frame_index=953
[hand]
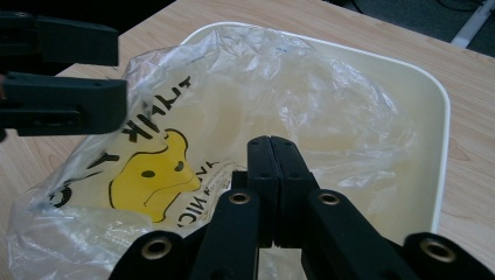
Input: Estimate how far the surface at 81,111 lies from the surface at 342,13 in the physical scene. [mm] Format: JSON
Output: {"estimate_mm": 426}
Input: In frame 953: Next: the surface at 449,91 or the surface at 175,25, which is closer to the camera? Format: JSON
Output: {"estimate": "surface at 449,91"}
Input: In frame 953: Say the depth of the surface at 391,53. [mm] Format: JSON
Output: {"estimate_mm": 350}
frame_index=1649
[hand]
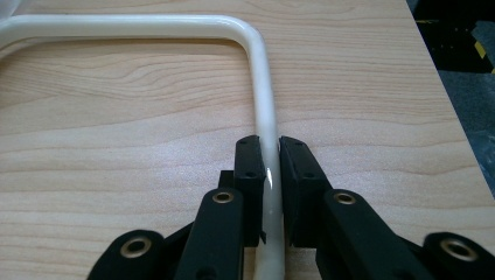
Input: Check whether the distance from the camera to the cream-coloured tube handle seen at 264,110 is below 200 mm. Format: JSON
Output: {"estimate": true}
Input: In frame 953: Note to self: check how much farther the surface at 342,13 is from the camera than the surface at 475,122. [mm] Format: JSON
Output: {"estimate_mm": 127}
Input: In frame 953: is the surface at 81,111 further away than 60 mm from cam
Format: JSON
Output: {"estimate": true}
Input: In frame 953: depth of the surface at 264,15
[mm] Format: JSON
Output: {"estimate_mm": 422}
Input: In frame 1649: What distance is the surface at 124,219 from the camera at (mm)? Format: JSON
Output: {"estimate_mm": 105}
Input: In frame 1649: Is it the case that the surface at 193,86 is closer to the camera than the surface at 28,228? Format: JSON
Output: {"estimate": false}
